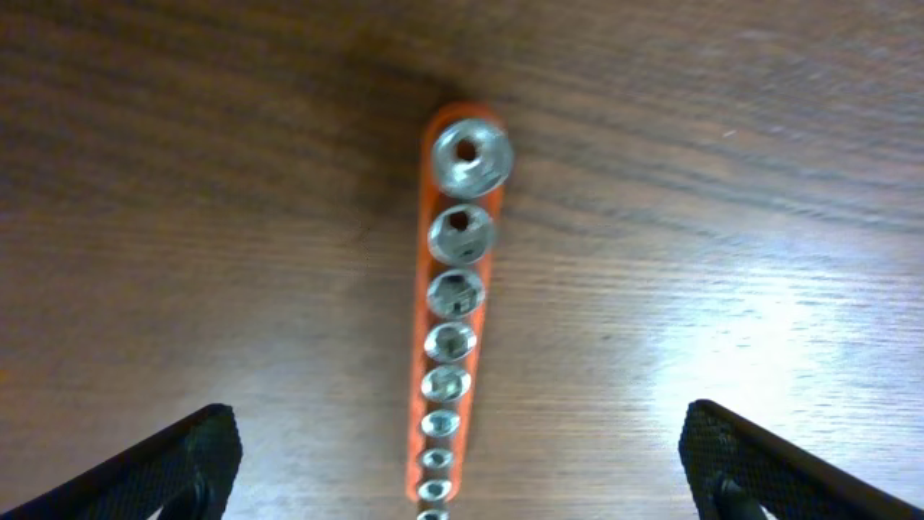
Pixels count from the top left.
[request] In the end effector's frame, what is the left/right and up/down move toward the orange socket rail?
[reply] That's 0.4 cm to the left and 4.0 cm up.
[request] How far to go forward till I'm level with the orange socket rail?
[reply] Roughly 2.4 cm ahead of the tips.
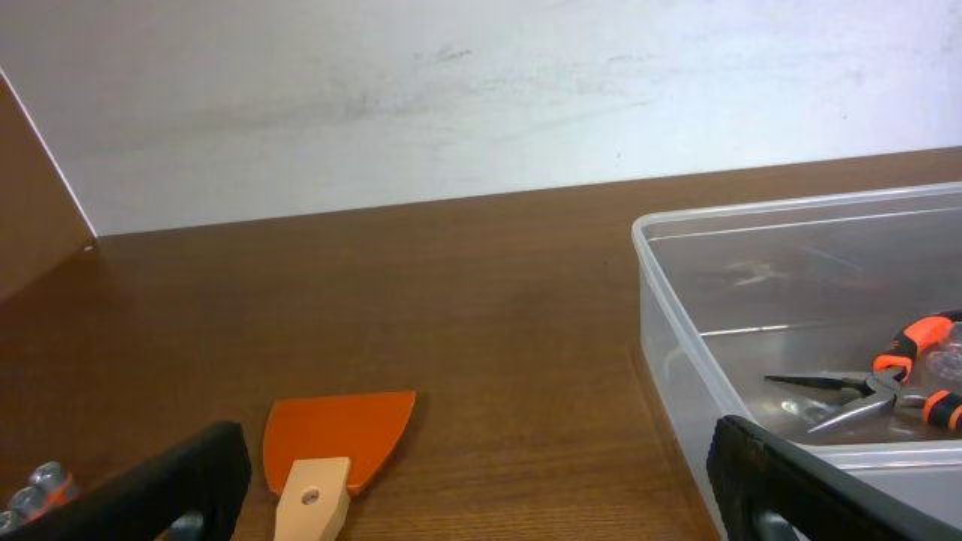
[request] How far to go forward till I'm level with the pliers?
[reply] Roughly 15.5 cm ahead of the tips.
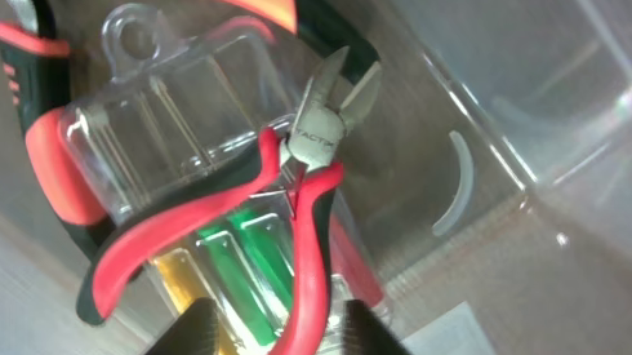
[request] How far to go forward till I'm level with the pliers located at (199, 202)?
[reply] Roughly 2.4 cm ahead of the tips.
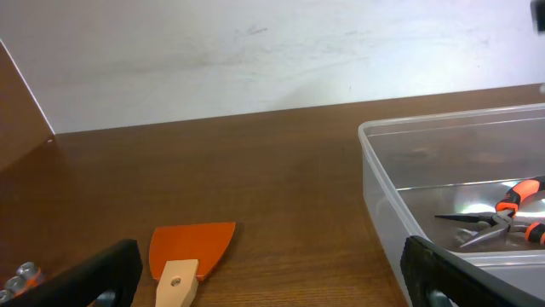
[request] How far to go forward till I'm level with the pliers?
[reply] Roughly 15.0 cm ahead of the tips.
